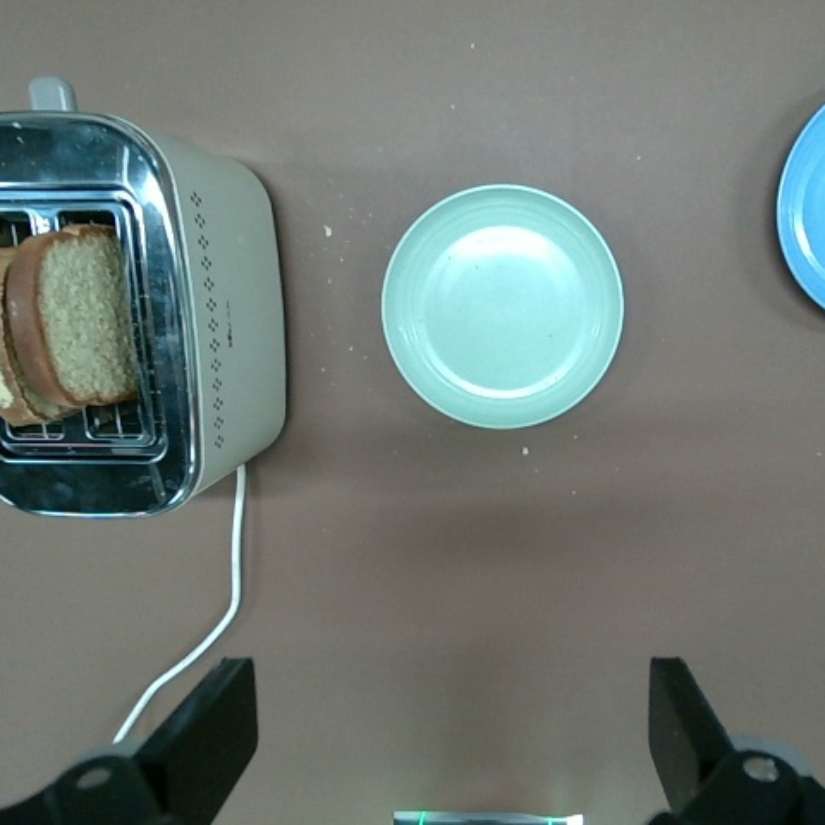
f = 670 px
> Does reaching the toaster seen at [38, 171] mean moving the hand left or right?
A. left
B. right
A
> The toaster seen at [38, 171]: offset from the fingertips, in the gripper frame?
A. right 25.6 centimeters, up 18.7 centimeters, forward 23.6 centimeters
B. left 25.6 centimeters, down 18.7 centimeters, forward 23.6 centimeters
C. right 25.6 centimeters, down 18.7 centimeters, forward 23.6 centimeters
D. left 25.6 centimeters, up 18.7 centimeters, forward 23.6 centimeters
D
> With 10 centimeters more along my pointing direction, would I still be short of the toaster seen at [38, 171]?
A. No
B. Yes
B
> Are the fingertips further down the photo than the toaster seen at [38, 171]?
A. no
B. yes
B
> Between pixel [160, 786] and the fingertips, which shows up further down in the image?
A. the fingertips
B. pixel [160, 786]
B
